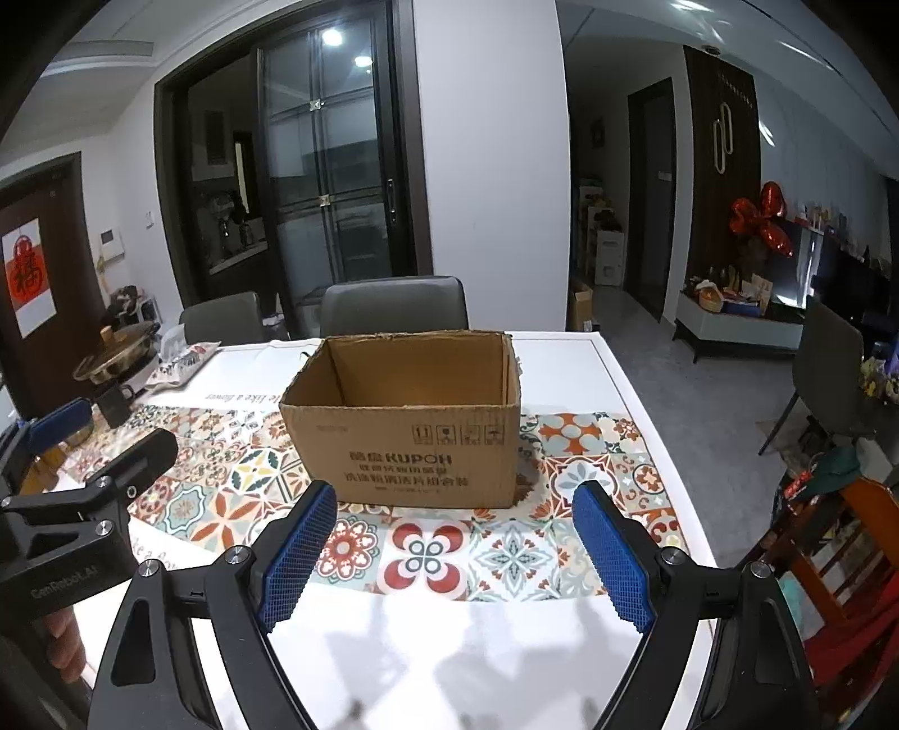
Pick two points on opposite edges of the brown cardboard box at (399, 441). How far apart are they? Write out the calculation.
Real size ~ 20.5 cm
Edge pixels: (399, 334), (399, 505)
Apparent size = 505 - 334 = 171 px
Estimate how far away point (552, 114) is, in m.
1.04
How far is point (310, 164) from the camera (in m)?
1.30
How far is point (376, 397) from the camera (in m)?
0.48
